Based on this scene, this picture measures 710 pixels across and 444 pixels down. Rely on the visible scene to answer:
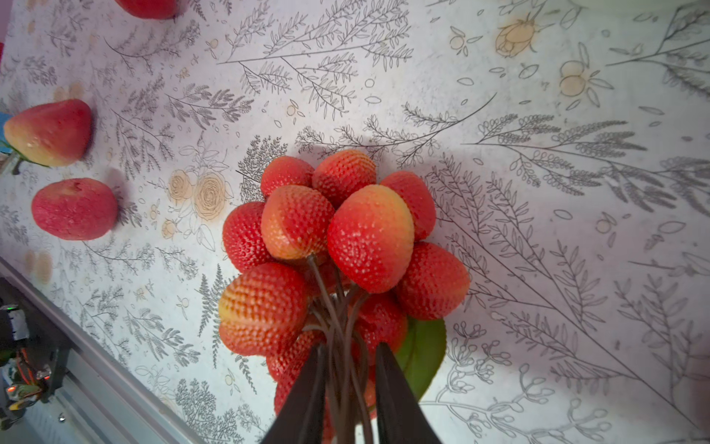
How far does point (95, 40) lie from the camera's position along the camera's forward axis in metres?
0.294

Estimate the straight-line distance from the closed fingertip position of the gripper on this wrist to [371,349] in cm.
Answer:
1.6

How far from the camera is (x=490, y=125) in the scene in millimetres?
140

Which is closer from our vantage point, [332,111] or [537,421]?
[537,421]

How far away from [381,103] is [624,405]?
0.625 feet

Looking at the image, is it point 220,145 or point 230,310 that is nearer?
point 230,310

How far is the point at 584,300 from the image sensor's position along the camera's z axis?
0.398ft

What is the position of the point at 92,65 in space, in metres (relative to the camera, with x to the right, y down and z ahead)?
(-0.306, -0.166, 0.295)

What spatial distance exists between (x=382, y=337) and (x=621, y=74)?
16.4 cm

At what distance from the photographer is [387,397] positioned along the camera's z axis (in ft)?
0.225

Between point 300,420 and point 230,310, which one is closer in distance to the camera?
point 300,420

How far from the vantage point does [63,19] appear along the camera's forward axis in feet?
1.063

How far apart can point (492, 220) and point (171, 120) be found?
0.284m

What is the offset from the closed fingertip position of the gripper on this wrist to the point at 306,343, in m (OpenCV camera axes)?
(-0.018, 0.003, 0.016)

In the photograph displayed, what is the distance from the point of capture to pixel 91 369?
264mm

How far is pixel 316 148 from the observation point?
0.589 feet

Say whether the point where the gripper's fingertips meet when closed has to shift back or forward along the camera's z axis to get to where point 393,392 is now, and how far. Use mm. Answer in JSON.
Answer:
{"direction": "back", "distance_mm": 26}

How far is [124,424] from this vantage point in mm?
241

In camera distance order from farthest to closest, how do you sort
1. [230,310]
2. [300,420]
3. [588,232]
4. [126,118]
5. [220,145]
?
1. [126,118]
2. [220,145]
3. [588,232]
4. [230,310]
5. [300,420]

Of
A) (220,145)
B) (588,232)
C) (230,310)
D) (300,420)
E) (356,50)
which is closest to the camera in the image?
(300,420)

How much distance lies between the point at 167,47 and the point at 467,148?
11.57 inches

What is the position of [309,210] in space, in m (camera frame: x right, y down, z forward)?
(-0.018, -0.002, 0.110)

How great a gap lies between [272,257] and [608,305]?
0.163 metres

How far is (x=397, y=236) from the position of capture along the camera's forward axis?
96 millimetres

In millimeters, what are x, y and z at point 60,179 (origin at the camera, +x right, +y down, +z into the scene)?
(-362, -41, 309)

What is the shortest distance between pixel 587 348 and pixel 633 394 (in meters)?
0.023

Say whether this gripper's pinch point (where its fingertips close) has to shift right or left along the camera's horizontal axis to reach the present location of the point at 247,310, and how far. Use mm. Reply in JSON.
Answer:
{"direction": "left", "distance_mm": 40}
